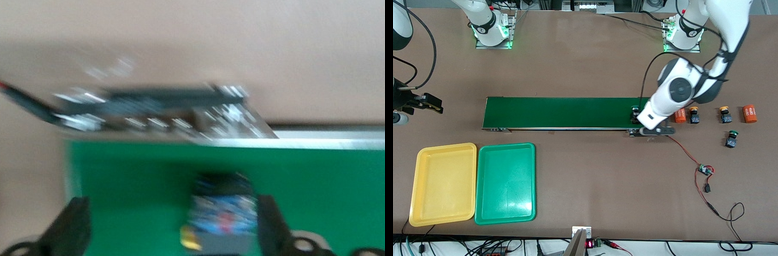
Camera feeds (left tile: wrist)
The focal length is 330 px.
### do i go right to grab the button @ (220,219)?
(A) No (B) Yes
B

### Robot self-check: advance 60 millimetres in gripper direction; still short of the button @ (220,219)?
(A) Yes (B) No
B

